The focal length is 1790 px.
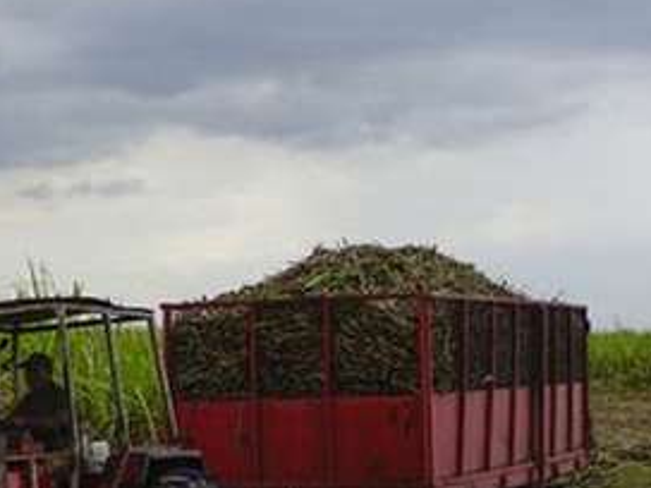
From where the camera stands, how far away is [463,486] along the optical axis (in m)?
11.8

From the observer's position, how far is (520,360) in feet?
44.2

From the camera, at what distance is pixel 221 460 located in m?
12.0

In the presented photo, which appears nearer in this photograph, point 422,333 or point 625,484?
point 422,333

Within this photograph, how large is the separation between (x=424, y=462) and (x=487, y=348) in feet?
5.43

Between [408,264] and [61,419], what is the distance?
4.55 m

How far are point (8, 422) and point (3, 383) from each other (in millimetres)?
5653

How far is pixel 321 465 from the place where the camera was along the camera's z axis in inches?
457

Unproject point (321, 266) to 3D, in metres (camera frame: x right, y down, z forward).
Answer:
(-0.03, 0.17, 13.25)

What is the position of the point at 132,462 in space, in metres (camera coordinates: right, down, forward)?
(-1.02, 1.16, 9.46)

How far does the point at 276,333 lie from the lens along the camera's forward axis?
12077 millimetres

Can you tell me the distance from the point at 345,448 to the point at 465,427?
944 mm

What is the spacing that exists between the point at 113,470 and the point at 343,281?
12.6 feet

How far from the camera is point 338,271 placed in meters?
13.1

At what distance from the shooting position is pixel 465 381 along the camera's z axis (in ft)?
39.5

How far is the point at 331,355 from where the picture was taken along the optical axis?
11729 mm

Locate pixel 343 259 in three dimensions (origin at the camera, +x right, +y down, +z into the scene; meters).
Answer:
(0.13, 0.12, 13.33)

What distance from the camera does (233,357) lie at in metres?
12.2

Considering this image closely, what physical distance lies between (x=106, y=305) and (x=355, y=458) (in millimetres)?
2804
